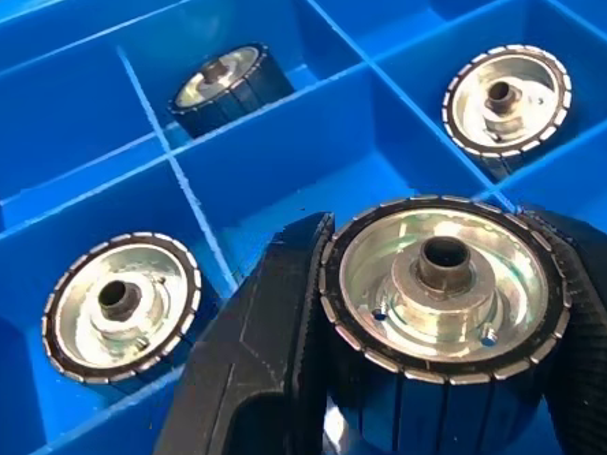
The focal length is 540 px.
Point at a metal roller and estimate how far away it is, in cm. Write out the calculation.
Location: (444, 299)
Endpoints: (332, 328), (565, 328)
Size in the image = 565 - 332 = 233 px
Actual size ≈ 3.0 cm
Depth = focal length × actual size / size in the image = 540 × 3.0 / 233 = 7.0 cm
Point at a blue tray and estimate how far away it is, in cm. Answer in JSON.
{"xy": [44, 172], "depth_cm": 16.4}
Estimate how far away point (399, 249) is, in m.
0.083
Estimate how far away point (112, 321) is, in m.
0.117
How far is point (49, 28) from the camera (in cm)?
14.1
